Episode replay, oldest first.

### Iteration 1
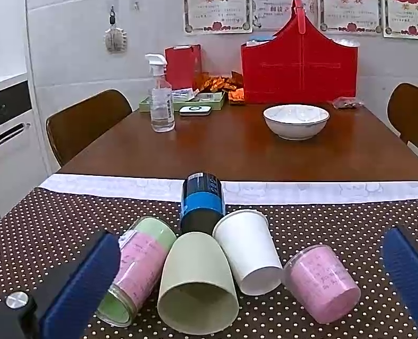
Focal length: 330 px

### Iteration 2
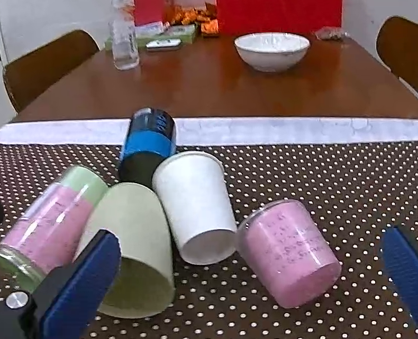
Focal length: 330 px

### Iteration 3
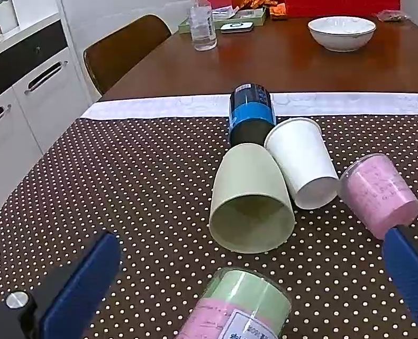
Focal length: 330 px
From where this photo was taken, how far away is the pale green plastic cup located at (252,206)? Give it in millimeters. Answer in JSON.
{"value_mm": 345}
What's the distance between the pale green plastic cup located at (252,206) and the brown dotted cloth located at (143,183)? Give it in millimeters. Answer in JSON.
{"value_mm": 166}
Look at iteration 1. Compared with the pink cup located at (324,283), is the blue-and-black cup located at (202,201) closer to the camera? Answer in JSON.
{"value": false}
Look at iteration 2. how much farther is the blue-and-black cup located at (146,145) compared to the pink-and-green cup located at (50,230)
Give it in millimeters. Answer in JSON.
{"value_mm": 93}
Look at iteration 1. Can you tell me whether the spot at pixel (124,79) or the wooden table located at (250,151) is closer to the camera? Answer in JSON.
{"value": "wooden table located at (250,151)"}
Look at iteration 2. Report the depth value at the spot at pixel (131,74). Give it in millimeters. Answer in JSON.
{"value_mm": 726}
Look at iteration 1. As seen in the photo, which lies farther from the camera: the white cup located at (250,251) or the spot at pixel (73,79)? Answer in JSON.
{"value": "spot at pixel (73,79)"}
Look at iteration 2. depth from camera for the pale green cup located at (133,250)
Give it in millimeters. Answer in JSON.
{"value_mm": 215}
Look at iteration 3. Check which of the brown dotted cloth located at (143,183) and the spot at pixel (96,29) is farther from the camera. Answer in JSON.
{"value": "spot at pixel (96,29)"}
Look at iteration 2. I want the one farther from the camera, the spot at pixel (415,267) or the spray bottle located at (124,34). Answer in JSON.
{"value": "spray bottle located at (124,34)"}
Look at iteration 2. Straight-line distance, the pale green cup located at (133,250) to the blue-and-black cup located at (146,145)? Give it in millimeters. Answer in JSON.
{"value_mm": 155}
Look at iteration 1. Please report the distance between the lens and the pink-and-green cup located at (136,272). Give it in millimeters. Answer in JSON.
{"value_mm": 331}
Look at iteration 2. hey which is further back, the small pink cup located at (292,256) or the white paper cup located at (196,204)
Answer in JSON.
{"value": "white paper cup"}
